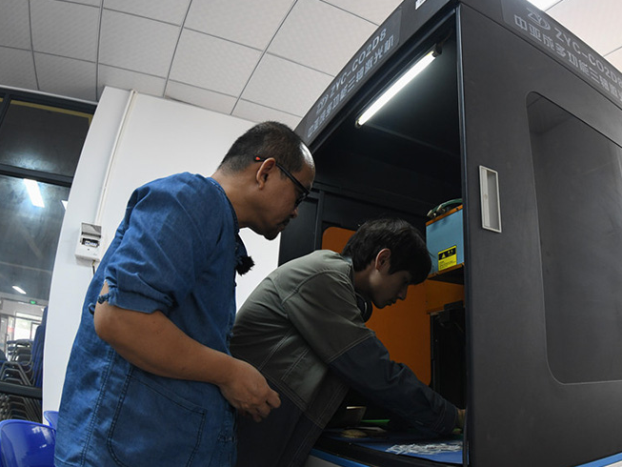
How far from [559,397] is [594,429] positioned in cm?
15

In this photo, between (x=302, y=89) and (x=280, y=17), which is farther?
(x=302, y=89)

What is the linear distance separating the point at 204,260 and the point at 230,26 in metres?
3.25

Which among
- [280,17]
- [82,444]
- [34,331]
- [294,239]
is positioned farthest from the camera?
[34,331]

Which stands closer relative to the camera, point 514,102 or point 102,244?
point 514,102

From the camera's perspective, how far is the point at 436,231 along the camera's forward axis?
1.58 metres

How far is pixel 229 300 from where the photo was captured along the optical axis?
983mm

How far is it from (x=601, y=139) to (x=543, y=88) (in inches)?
12.5

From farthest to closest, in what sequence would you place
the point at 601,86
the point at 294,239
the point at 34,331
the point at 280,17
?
the point at 34,331 → the point at 280,17 → the point at 294,239 → the point at 601,86

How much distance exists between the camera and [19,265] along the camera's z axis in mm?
4384

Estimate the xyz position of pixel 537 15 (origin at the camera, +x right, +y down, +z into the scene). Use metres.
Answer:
(0.65, -0.63, 1.14)

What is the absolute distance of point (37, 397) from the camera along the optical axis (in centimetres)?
389

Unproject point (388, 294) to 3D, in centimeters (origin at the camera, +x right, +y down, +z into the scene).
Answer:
(29, 23, 153)

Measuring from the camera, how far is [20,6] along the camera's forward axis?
368 centimetres

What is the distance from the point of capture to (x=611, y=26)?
10.1 feet

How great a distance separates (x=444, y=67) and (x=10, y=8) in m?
4.07

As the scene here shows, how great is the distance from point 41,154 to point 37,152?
5cm

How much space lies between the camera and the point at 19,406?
155 inches

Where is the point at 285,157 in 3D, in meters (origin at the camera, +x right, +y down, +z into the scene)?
(-0.07, -0.20, 1.10)

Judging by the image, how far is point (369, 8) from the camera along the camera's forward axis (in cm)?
323

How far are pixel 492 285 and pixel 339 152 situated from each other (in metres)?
1.13

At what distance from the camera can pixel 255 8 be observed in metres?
3.33

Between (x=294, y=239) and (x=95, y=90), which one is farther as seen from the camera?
(x=95, y=90)
